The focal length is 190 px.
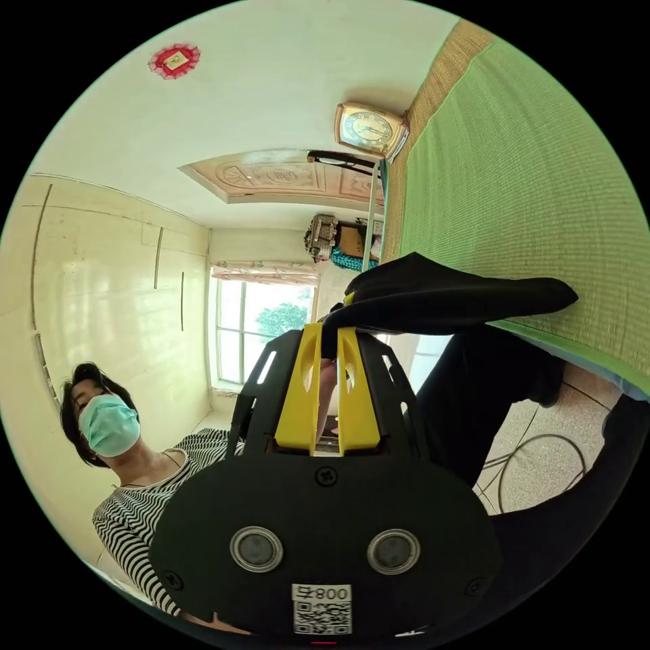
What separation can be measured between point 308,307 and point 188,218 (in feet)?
7.105

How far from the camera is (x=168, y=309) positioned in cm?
196.2

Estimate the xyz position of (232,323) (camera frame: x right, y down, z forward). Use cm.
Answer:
(-161.7, -11.7, 301.8)

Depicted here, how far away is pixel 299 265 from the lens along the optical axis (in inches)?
97.29

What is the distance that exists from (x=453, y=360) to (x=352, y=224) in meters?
2.095

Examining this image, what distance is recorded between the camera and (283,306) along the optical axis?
2.849m

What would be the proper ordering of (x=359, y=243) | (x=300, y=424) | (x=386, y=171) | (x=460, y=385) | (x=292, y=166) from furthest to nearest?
(x=359, y=243) > (x=292, y=166) > (x=386, y=171) > (x=460, y=385) > (x=300, y=424)

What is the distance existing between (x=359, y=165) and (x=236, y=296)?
8.729ft

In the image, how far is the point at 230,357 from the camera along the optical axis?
3198 millimetres

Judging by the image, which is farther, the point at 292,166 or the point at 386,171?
the point at 292,166

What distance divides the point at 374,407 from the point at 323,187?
180.0cm

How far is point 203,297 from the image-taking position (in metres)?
2.697

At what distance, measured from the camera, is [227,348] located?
314.8cm

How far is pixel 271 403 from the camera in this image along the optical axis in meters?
0.070

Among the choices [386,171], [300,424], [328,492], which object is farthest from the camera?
[386,171]

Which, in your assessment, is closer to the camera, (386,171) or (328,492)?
(328,492)

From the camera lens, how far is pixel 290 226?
2.310 meters

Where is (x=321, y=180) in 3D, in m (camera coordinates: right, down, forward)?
(-0.038, -1.194, 1.232)

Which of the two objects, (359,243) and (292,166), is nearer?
(292,166)

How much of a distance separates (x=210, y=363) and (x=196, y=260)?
71.77 inches

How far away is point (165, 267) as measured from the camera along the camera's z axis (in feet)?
5.726

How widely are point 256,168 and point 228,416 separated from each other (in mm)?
3892

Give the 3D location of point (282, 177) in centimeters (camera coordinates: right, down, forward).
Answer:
(-35.0, -121.7, 119.0)
